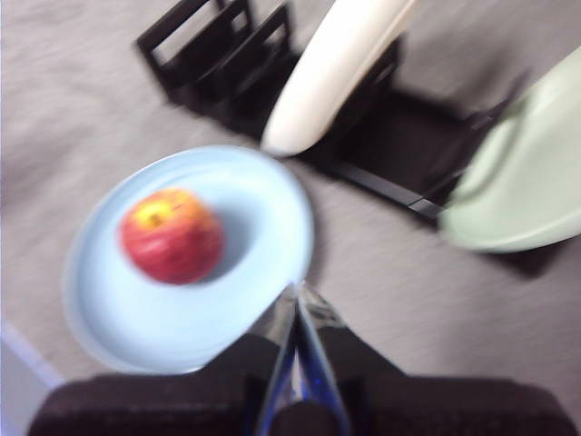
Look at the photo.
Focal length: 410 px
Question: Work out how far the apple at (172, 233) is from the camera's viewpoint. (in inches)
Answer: 11.3 inches or so.

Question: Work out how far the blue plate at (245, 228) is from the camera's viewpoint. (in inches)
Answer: 14.1 inches or so.

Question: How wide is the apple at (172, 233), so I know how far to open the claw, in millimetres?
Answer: About 76 millimetres.

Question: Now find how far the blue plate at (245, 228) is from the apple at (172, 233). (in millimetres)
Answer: Best guess: 84 millimetres.

